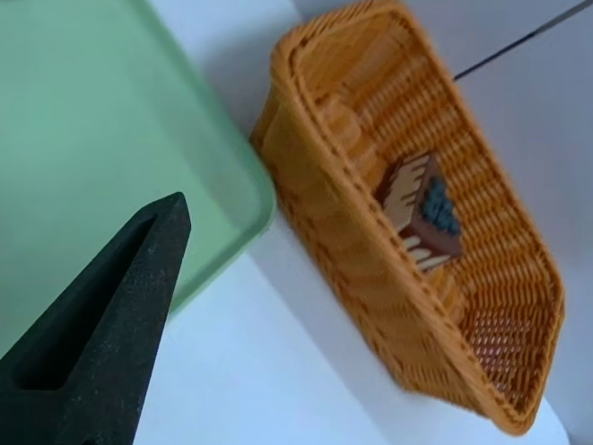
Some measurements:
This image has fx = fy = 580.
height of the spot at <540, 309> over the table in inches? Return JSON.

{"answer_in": 2.9}

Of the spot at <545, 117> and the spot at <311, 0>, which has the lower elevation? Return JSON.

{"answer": "spot at <311, 0>"}

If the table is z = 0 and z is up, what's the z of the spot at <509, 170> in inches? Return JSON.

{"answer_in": 3.5}

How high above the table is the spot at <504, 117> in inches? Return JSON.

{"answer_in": 4.3}

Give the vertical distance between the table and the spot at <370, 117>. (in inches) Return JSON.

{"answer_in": 0.9}

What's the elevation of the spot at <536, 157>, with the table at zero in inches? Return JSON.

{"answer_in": 4.5}

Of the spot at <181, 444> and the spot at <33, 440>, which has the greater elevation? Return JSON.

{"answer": "spot at <33, 440>"}

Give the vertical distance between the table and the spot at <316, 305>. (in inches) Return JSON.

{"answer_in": 0.0}

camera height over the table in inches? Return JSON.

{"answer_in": 10.8}

